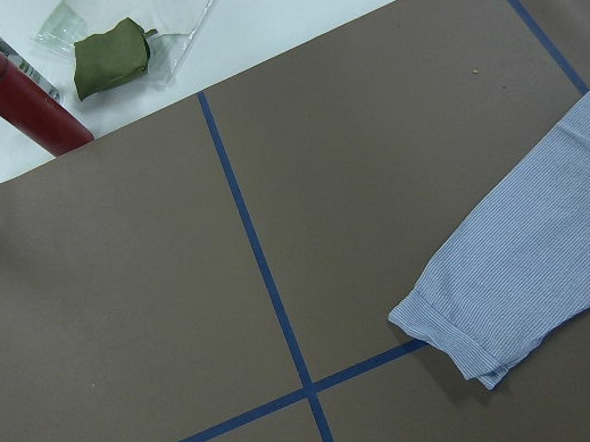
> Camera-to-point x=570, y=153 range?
54.9 cm.
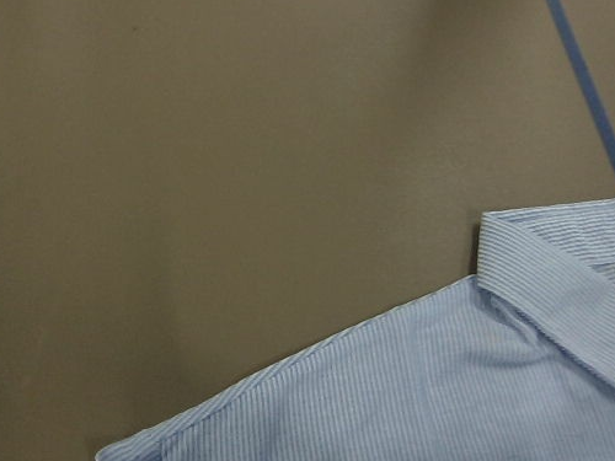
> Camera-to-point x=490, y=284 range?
30.0 cm.
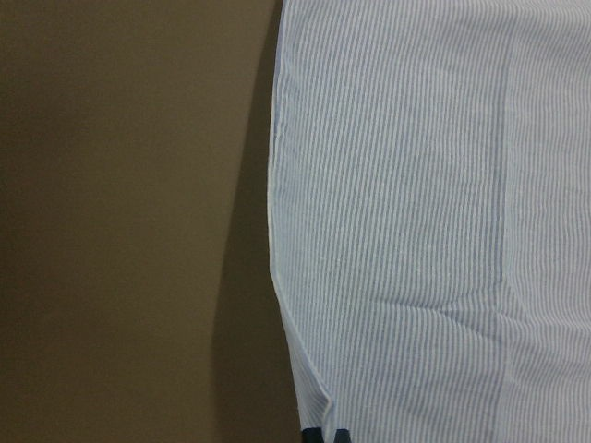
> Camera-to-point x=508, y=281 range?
21.5 cm.
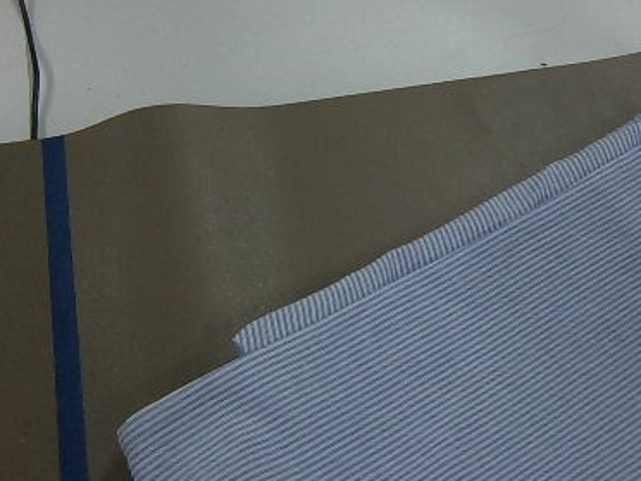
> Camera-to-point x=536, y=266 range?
35.0 cm.
